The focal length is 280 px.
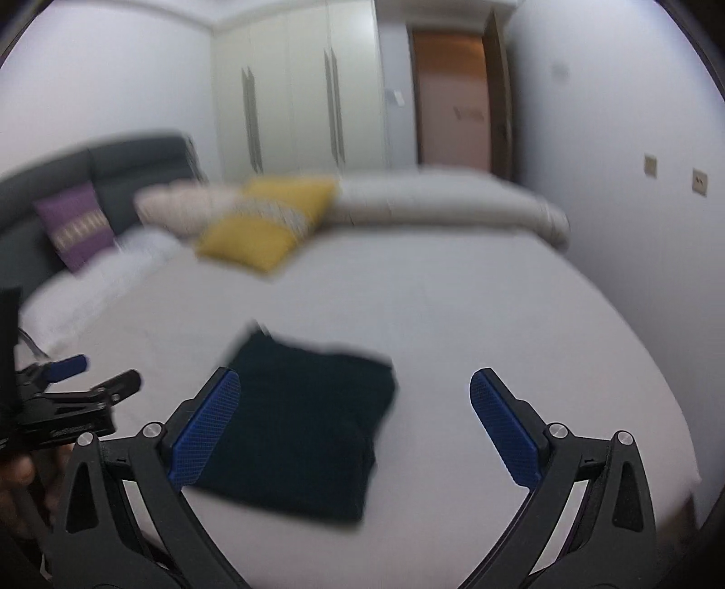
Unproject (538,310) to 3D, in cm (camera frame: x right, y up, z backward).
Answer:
(39.4, -4.0, -50.2)

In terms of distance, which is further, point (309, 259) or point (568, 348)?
point (309, 259)

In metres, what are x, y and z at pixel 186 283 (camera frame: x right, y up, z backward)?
(-0.522, 0.024, -0.755)

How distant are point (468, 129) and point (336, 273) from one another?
324.5 centimetres

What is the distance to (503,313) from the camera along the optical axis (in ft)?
1.69

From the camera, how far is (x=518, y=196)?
2.869 feet

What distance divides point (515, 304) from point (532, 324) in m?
0.07

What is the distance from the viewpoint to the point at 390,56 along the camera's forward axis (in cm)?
204.8

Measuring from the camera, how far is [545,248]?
2.564 feet

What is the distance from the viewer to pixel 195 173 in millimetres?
1774

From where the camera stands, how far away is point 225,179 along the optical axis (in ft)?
7.92

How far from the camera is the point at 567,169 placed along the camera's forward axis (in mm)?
1228

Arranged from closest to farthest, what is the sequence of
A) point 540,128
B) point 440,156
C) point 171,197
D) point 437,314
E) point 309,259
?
point 437,314
point 309,259
point 171,197
point 540,128
point 440,156

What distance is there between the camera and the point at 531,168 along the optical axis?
1.69 m

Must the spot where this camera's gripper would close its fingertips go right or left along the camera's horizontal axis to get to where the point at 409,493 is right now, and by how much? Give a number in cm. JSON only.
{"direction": "right", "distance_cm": 6.1}

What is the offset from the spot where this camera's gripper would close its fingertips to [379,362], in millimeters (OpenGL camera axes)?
(36, -68, -272)

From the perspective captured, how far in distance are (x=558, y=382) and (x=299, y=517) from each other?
41.2 centimetres

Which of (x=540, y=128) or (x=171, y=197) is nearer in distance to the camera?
(x=171, y=197)

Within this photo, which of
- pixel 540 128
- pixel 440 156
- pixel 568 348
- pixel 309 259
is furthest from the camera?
pixel 440 156

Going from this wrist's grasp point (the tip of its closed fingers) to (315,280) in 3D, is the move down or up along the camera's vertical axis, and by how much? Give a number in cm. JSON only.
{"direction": "up", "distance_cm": 6.4}

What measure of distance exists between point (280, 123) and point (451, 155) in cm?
202.0

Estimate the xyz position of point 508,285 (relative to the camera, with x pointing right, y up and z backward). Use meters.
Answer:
(0.370, 0.015, -0.599)

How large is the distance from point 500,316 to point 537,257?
0.37m

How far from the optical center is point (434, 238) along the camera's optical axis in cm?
87.6

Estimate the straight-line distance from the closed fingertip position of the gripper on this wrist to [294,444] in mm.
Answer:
224

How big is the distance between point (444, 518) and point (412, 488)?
55 millimetres

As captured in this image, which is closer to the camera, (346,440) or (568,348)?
(346,440)
